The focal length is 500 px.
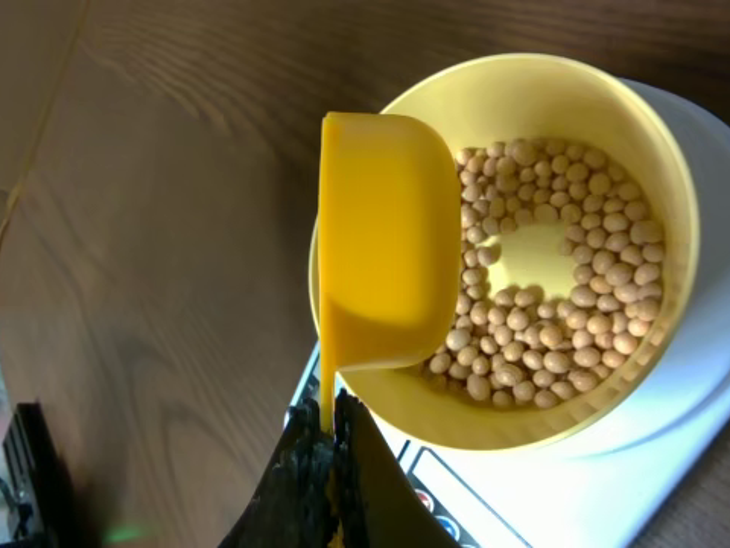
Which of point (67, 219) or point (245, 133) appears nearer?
point (245, 133)

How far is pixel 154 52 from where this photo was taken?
510mm

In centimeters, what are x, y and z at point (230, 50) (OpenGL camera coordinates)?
(-11.6, 19.2, -41.2)

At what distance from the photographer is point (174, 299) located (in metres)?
0.399

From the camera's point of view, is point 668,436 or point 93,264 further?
point 93,264

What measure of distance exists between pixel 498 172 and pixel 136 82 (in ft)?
1.607

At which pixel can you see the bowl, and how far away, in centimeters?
[549, 92], 15.3 centimeters

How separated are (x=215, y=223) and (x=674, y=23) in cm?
30.3

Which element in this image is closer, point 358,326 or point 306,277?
point 358,326

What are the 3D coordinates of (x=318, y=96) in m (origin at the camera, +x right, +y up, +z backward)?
(-0.032, 0.120, -0.331)

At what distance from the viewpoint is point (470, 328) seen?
18.1cm

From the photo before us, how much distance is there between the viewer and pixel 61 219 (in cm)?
59.7

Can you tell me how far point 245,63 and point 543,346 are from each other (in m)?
0.338

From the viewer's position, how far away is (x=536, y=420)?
15.1cm

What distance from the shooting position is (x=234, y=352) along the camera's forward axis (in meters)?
0.338

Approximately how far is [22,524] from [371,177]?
1.750ft

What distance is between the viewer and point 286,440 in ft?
0.259

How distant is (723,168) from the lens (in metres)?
0.156
